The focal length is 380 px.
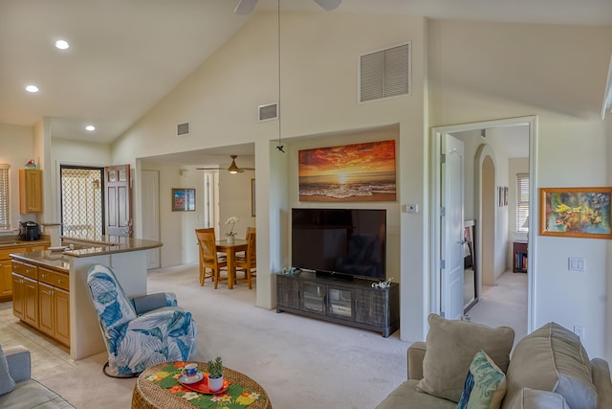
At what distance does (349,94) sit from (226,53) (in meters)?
2.35

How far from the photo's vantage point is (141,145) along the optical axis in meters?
7.23

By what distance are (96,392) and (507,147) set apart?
7.76m

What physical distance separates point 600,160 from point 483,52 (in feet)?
4.81

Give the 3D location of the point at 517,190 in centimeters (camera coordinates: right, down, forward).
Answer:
(454, -31, 805)

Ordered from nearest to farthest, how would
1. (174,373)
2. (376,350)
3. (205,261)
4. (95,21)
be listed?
(174,373)
(376,350)
(95,21)
(205,261)

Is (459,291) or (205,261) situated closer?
(459,291)

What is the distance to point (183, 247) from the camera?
29.2 feet

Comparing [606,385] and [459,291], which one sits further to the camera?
[459,291]

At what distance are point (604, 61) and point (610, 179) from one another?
0.98 metres

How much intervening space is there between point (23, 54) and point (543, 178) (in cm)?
624

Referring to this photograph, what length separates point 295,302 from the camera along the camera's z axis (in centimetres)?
501

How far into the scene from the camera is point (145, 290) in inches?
167

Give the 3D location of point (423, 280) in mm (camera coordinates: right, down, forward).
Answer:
(1263, 815, 4051)

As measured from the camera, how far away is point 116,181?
7605 millimetres

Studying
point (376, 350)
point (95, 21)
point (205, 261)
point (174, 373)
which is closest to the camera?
point (174, 373)

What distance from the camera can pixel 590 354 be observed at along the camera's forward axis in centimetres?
326

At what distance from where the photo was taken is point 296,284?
16.3 ft

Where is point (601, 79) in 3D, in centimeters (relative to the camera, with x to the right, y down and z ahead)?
(250, -105, 317)

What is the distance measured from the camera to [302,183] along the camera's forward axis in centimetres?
535

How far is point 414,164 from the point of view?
4043 mm

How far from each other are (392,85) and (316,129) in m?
1.06
